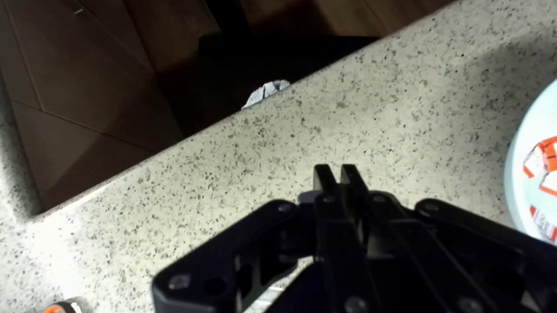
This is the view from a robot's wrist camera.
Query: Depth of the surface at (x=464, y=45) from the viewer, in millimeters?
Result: 310 mm.
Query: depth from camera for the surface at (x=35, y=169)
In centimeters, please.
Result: 38.7 cm.
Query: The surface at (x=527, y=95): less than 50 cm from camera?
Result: Yep.
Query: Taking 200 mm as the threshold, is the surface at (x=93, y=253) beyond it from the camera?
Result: Yep.
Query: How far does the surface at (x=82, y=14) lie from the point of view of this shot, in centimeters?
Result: 82.4 cm.
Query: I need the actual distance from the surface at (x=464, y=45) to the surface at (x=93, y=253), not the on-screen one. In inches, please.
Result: 16.4 in.
